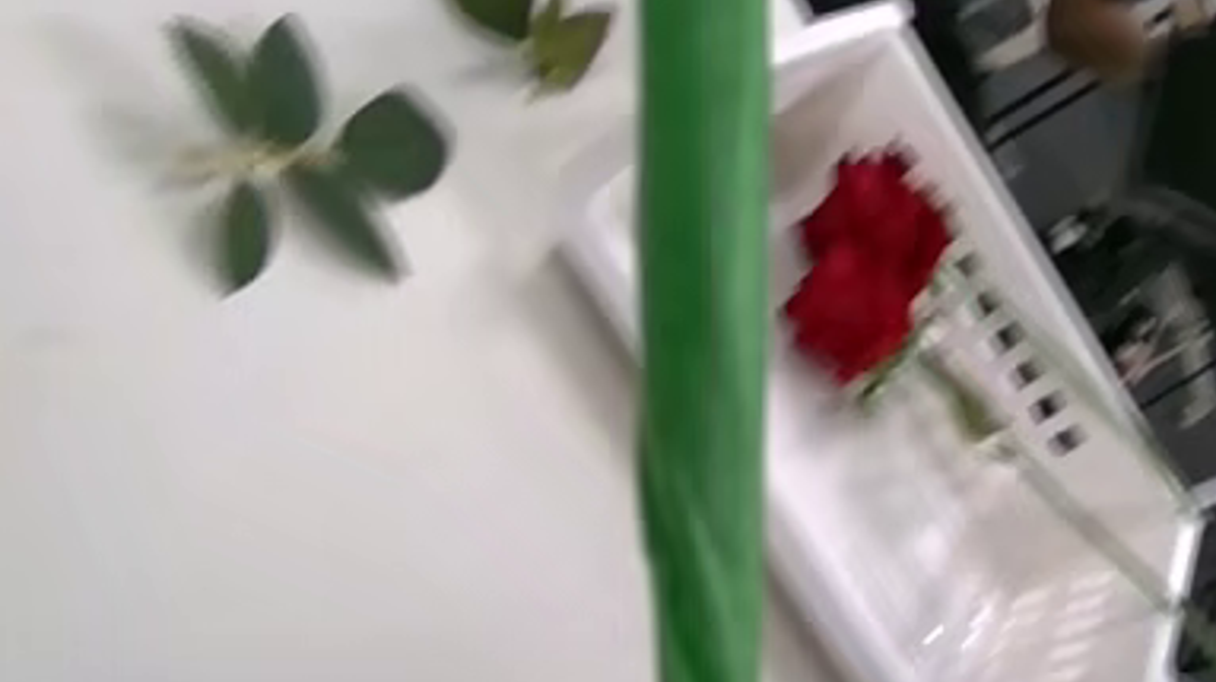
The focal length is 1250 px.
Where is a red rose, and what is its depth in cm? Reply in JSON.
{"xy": [849, 315], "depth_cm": 66.1}
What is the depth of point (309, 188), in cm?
47.4
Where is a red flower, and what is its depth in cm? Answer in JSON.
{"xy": [874, 204], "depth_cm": 68.7}
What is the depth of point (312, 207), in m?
0.473
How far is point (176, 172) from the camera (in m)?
0.433
